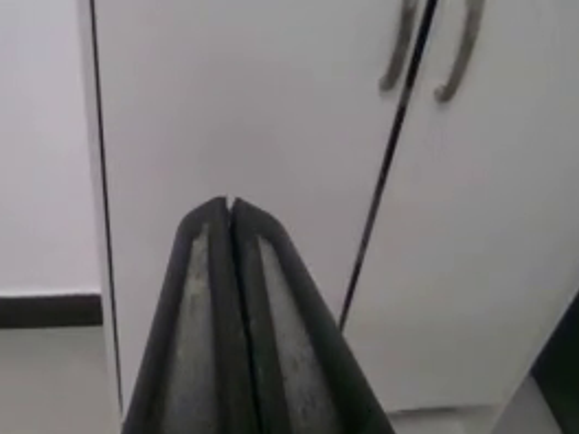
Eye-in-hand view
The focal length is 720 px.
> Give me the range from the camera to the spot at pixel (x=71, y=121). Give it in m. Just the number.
0.834
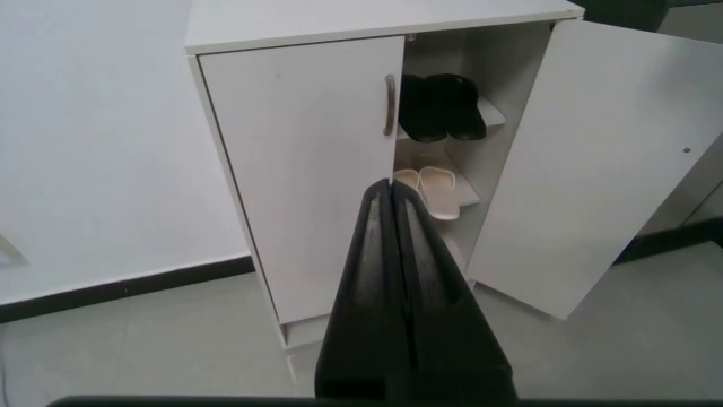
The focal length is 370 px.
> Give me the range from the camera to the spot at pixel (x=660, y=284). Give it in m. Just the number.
1.072
